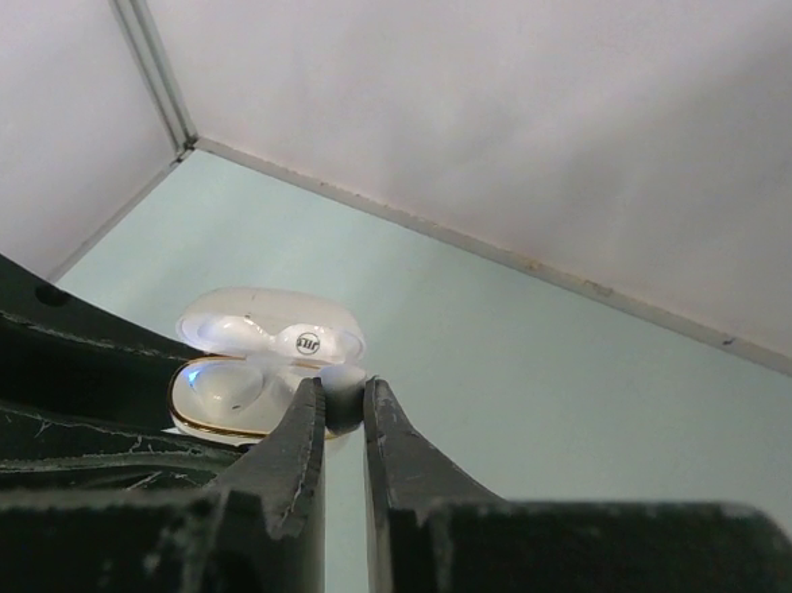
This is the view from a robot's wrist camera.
**Judging by the image, how wide do you think the small white earbud at (224,383) is? (in meters)**
0.018 m.

**What distance separates the small white earbud at (224,383) from the camera? (in meters)**
0.159 m.

**Depth to the charging case at (304,337), please. (in meters)**
0.159 m.

